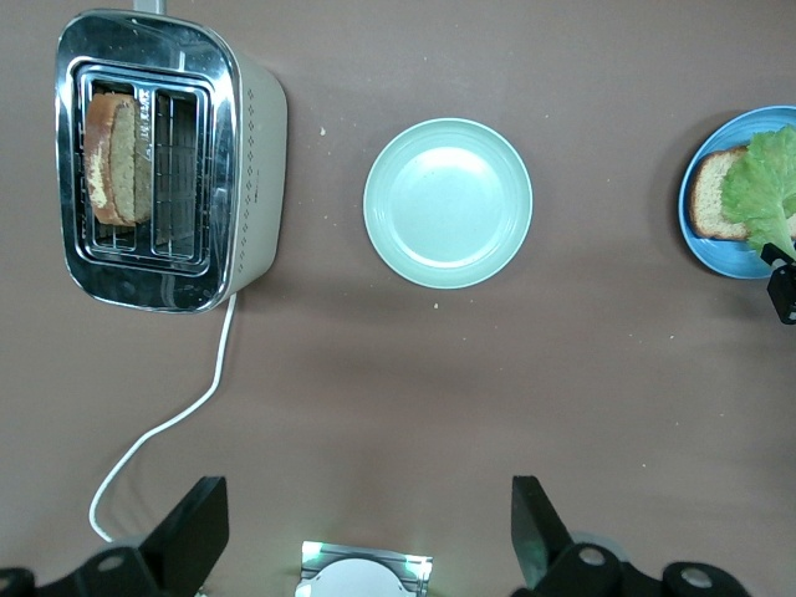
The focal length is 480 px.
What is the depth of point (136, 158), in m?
0.400
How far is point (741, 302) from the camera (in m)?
0.619
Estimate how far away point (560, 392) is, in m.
0.654
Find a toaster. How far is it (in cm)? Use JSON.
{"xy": [255, 162], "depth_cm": 45.9}
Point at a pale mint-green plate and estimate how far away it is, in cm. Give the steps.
Location: (448, 203)
Opposite edges: (447, 118), (447, 289)
Size in pixels = 289 − 118 = 171 px
Physical size ≈ 19.9 cm
Depth = focal length × physical size ÷ size in pixels = 480 × 19.9 ÷ 171 = 55.9 cm
